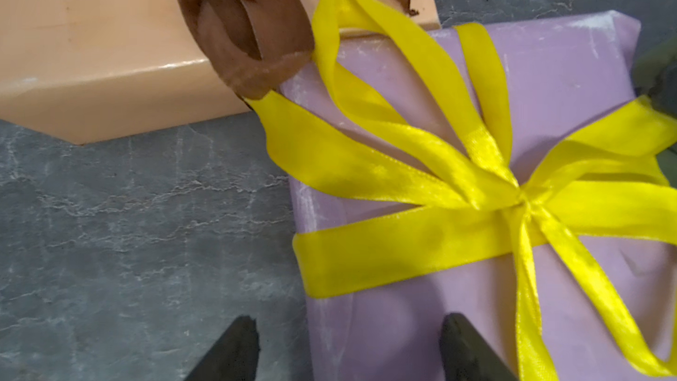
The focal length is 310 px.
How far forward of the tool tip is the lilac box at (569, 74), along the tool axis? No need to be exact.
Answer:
About 0.05 m.
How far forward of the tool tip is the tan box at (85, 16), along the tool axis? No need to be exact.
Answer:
About 0.06 m.
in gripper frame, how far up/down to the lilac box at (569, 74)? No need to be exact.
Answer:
Up by 0.06 m.
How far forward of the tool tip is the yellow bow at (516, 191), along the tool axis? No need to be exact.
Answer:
About 0.02 m.
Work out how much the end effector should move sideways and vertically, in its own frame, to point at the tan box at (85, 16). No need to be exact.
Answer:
Left by 0.09 m / up by 0.08 m.
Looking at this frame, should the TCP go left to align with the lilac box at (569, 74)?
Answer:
No.
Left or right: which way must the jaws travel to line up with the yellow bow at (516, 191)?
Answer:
Right.
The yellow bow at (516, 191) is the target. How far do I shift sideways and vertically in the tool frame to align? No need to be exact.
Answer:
Right by 0.05 m / up by 0.04 m.
